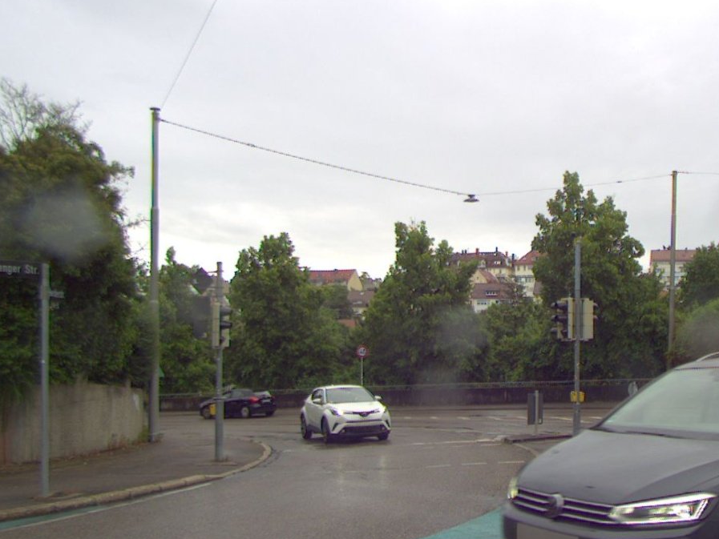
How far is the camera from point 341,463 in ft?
47.9

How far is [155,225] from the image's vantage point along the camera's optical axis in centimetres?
2304

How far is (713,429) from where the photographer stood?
4.97m

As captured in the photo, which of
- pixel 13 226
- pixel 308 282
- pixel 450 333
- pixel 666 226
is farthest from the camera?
pixel 308 282

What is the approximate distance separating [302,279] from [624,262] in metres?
20.1

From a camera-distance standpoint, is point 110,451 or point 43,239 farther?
point 110,451

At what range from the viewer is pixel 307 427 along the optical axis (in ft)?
77.7

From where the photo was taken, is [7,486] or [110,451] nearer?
[7,486]

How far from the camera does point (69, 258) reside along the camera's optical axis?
50.7 feet

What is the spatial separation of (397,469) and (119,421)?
953cm

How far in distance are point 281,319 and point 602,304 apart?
771 inches

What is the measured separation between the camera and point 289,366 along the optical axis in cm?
4585

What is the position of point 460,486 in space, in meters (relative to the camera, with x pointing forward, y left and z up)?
(10.59, -1.39, -2.87)

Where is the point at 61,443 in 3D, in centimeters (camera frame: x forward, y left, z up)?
(1668, 597, -342)

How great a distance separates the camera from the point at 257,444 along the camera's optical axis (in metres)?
18.7

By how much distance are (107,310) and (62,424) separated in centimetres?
264

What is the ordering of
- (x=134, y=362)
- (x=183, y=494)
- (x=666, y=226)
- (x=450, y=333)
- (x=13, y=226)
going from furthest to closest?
(x=450, y=333)
(x=666, y=226)
(x=134, y=362)
(x=13, y=226)
(x=183, y=494)

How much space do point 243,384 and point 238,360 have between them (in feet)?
5.17

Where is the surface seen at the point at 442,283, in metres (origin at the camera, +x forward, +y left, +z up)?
(40.91, -4.32, -0.68)

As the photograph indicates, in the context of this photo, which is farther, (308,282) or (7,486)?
(308,282)

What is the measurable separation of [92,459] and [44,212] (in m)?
4.54

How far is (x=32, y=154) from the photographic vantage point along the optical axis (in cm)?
1623

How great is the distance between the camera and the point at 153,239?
75.7 feet
